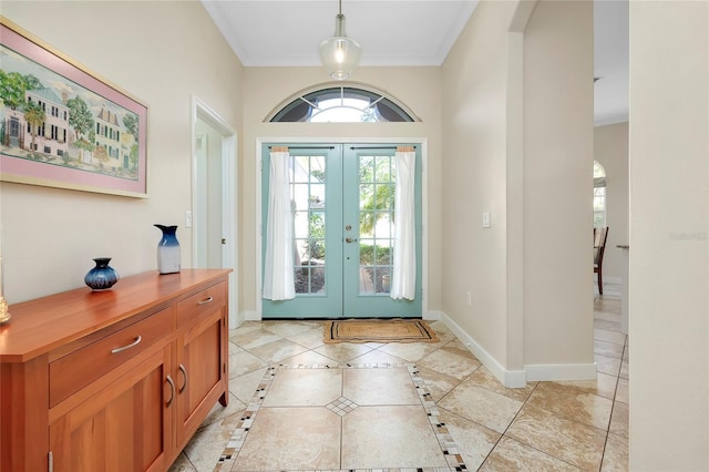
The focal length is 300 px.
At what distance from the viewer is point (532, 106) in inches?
81.3

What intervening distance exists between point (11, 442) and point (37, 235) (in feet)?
2.64

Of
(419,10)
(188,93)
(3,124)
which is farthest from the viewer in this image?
(419,10)

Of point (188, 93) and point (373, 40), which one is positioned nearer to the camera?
point (188, 93)

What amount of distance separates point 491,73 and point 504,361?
6.95ft

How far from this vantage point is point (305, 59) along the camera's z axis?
11.2 feet

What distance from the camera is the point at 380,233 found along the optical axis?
142 inches

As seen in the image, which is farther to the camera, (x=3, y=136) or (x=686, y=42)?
(x=3, y=136)

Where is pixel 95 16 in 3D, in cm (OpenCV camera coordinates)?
(-123, -104, 142)

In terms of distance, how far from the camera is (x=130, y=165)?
1.63m

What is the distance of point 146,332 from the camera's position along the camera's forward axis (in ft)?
3.55

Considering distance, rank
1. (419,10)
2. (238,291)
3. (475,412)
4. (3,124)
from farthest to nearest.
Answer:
(238,291) > (419,10) > (475,412) > (3,124)

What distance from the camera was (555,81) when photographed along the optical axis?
81.5 inches

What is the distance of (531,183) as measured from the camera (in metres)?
2.08

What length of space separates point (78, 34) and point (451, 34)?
300cm

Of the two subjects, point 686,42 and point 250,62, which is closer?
point 686,42

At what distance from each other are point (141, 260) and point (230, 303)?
1.59 meters

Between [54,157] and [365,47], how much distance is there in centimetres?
297

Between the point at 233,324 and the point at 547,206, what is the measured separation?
310 cm

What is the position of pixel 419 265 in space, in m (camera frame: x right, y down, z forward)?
(0.78, 0.35, 3.57)

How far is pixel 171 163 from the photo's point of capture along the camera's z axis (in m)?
2.04

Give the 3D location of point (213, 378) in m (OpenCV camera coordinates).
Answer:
(-0.77, 0.78, 1.64)

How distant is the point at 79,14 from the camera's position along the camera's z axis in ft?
4.38
